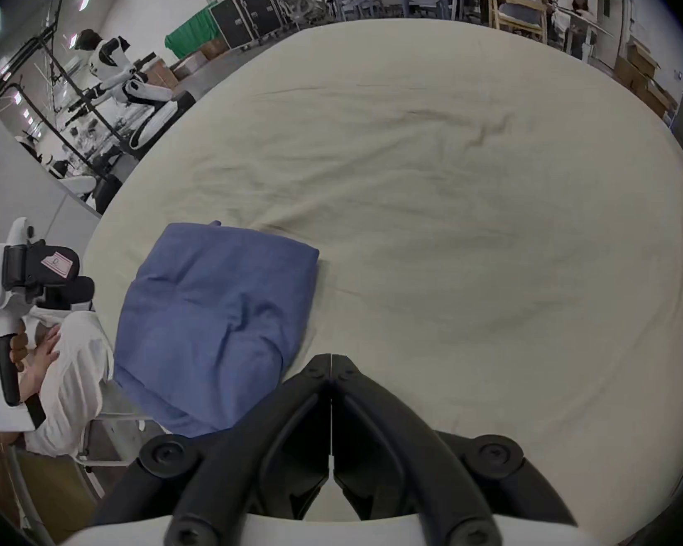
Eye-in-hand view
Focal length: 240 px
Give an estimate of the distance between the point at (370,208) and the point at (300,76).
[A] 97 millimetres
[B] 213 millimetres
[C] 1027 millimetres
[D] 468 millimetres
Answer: D
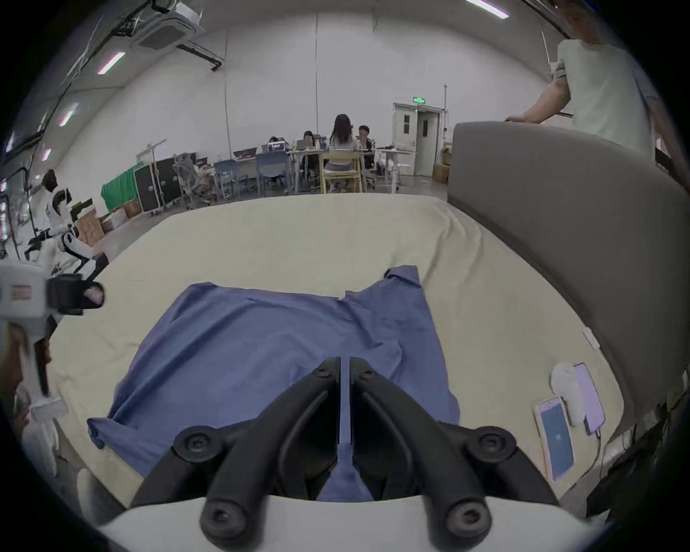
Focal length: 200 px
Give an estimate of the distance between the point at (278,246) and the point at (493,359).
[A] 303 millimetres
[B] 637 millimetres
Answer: B
